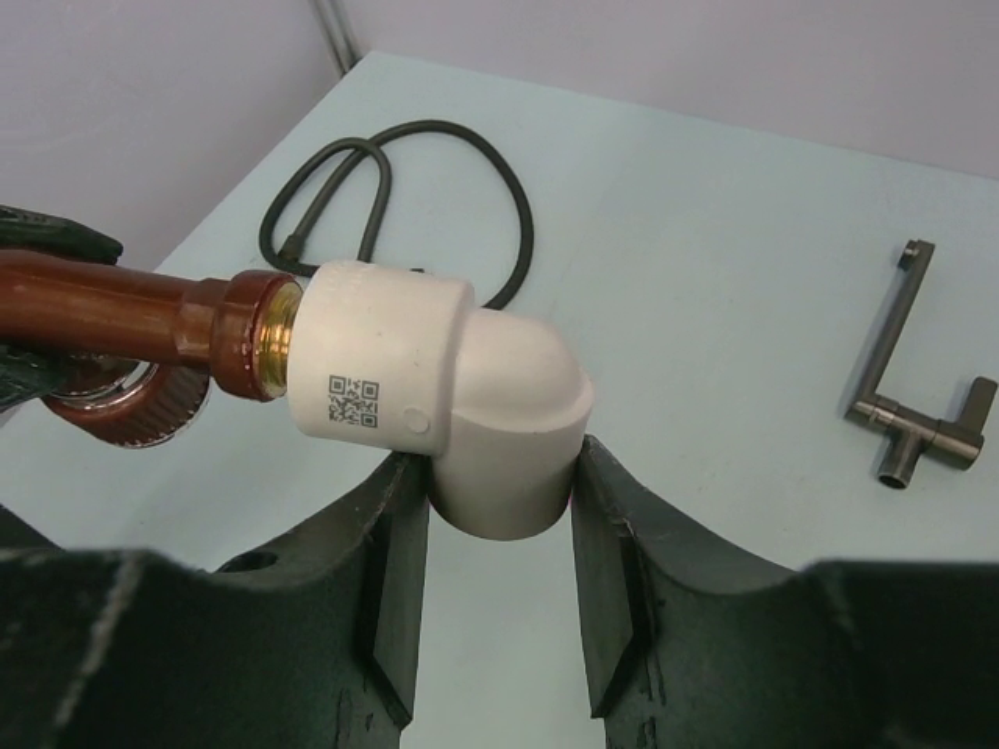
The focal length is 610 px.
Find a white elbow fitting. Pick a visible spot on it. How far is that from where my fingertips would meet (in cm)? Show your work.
Where the fingertips would meet: at (501, 447), depth ≈ 14.9 cm
White elbow fitting: at (397, 362), depth ≈ 11.2 cm
Ahead = object depth - fingertip depth = 11.2 - 14.9 = -3.7 cm
Right of the fingertips ≈ -1.9 cm
Down from the fingertips ≈ -2.0 cm
Distance = √(ahead² + right² + down²) = √((-3.7)² + (-1.9)² + (-2.0)²) = 4.6 cm
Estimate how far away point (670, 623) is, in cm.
5.9
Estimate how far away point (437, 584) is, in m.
0.459
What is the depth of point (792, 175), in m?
0.617
